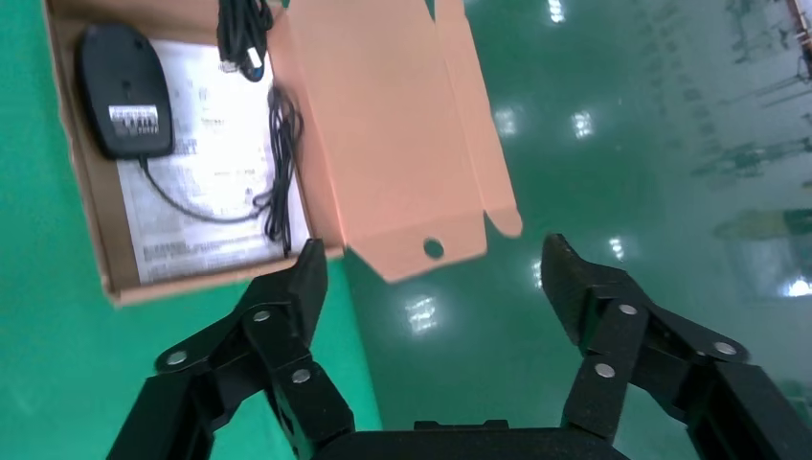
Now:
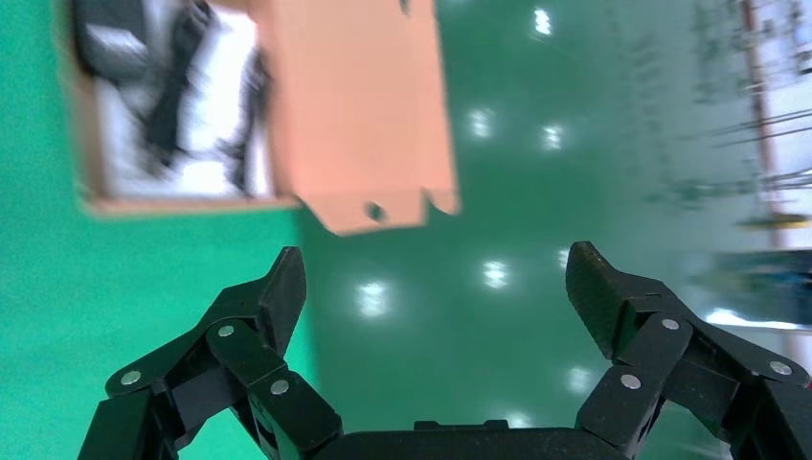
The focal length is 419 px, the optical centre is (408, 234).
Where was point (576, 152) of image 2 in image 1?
[616, 137]
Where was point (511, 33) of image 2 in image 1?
[533, 24]
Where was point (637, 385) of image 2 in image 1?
on the gripper
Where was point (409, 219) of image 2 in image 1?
[473, 251]
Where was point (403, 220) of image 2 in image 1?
[466, 254]
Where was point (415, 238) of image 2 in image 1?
[472, 264]
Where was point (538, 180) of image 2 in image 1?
[588, 176]
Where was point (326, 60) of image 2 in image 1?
[352, 89]
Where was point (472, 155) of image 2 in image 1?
[516, 162]
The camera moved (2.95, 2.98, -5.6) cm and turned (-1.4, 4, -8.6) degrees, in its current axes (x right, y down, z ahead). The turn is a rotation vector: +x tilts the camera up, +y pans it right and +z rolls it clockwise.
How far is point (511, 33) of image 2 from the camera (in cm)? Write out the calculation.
Match in image 1: (533, 24)
Lens distortion: small
Without the rotation = (533, 24) rotated by (1.4, -4, 8.6) degrees = (533, 34)
Disparity in x = 533 - 511 = 22 px
Pixels from centre = 533 - 408 = 125 px
Depth = (focal length * move right - pixels from centre * move ahead) / disparity = (419 * 2.95 - 125 * (-5.6)) / 22 = (1236.05 - (-700)) / 22 = 1936.05 / 22 = 88.0 cm
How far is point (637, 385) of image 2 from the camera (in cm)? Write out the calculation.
Match in image 1: it moves with the camera, so can't triangulate
Estimated depth: about 8.1 cm
